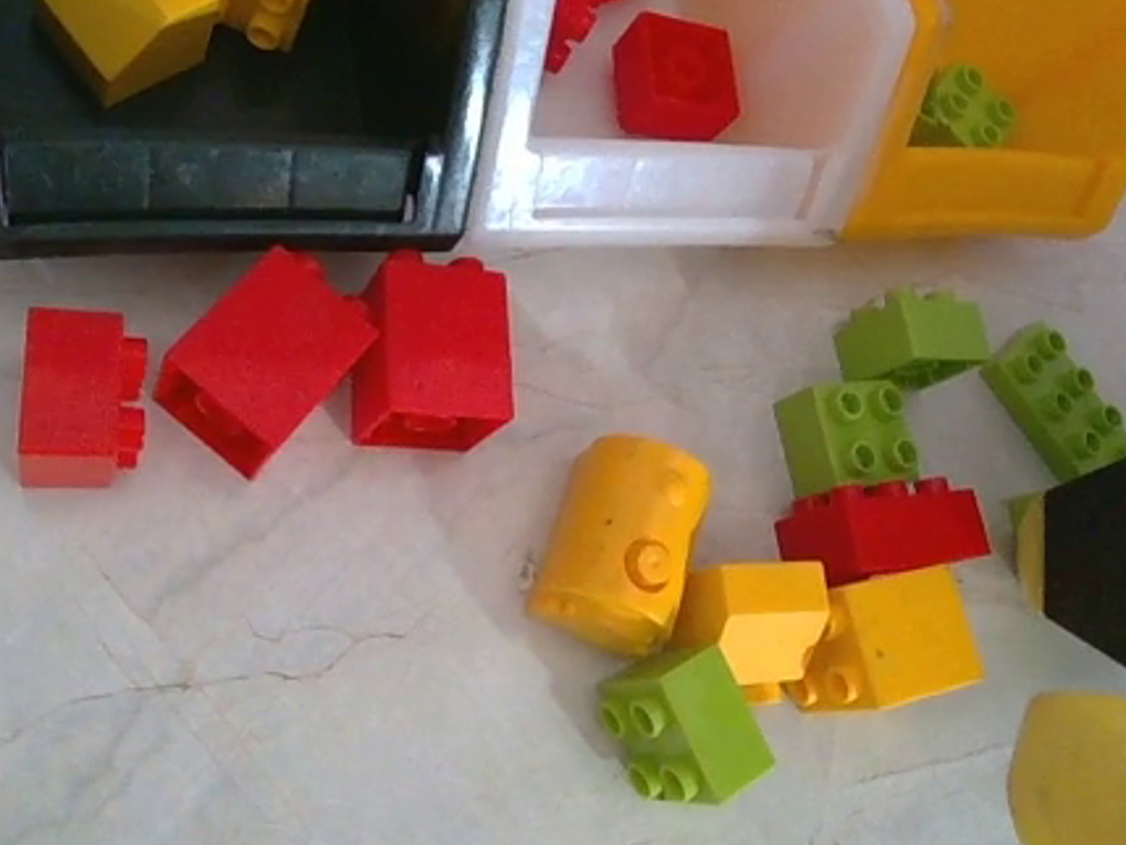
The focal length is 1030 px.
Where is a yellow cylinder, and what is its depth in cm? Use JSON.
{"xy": [615, 562], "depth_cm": 24.7}
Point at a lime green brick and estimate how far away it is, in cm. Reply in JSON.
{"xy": [678, 715], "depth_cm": 23.6}
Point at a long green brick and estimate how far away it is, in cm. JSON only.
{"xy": [1035, 379], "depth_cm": 34.5}
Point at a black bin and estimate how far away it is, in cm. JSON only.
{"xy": [329, 143], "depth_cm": 23.7}
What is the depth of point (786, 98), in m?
0.31
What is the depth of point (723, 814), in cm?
26.6
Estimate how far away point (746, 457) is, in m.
0.31
